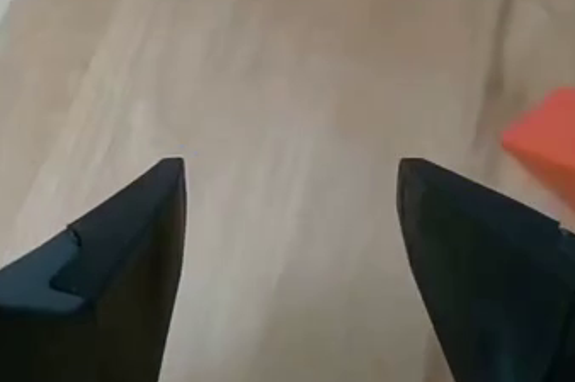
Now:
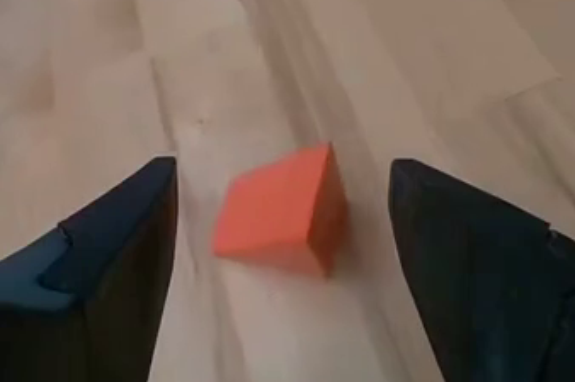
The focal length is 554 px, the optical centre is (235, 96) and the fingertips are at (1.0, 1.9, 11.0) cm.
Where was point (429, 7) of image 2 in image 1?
out of view
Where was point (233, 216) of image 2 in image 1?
[544, 123]
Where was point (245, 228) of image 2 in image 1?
[554, 141]
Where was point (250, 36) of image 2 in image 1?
out of view
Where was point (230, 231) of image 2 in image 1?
[533, 135]
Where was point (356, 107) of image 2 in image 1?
out of view
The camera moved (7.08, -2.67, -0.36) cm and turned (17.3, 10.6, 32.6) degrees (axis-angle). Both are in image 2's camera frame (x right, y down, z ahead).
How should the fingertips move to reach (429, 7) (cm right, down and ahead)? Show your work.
Same point in image 1: out of view, so can't triangulate
Depth by eye ~ 21.8 cm
Right of the camera = (x - centre x) * depth / focal length = (429 - 235) * 21.8 / 554 = 7.6 cm
Down from the camera = (y - centre y) * depth / focal length = (7 - 96) * 21.8 / 554 = -3.5 cm
From the fingertips = (right, down, depth) - fingertips = (7.6, -3.5, 21.8) - (1.0, 1.9, 11.0) = (6.6, -5.4, 10.8) cm
Is that point where the fingertips would close? no
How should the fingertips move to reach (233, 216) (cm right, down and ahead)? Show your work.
Same point in image 1: (544, 123)
Lens distortion: small
With the camera's turn undone = (544, 123) rotated by (-17.3, -10.6, -32.6) degrees = (442, 143)
Shift in x = 442 - 233 = 209 px
Pixels from centre = 442 - 235 = 207 px
Depth = (focal length * move right - pixels from centre * move ahead) / shift = (554 * 7.08 - 207 * (-0.36)) / 209 = (3922.32 - (-74.52)) / 209 = 3996.84 / 209 = 19.1 cm
Right of the camera = (x - centre x) * depth / focal length = (233 - 235) * 19.1 / 554 = -0.1 cm
Down from the camera = (y - centre y) * depth / focal length = (216 - 96) * 19.1 / 554 = 4.1 cm
From the fingertips = (right, down, depth) - fingertips = (-0.1, 4.1, 19.1) - (1.0, 1.9, 11.0) = (-1.1, 2.2, 8.1) cm
Is that point where the fingertips would close? no
